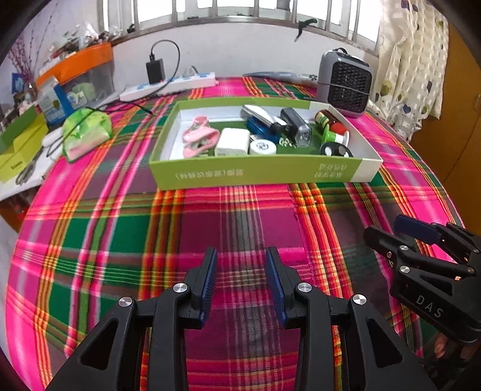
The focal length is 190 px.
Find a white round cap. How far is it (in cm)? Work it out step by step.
Pixel: (263, 147)
Edges: (249, 147), (276, 147)
Size in the image = 276 - 249 = 27 px
Physical size ≈ 2.7 cm
Distance from the camera = focal length * physical size / size in the image = 190 * 2.7 / 27 = 19.0 cm
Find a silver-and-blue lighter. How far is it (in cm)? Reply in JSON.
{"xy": [260, 119], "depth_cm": 21.2}
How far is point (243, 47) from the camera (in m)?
0.47
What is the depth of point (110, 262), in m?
0.12
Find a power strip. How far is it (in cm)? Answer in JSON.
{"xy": [169, 88], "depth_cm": 36.1}
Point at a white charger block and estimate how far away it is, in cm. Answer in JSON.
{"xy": [233, 141], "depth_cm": 18.1}
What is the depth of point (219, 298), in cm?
11.0
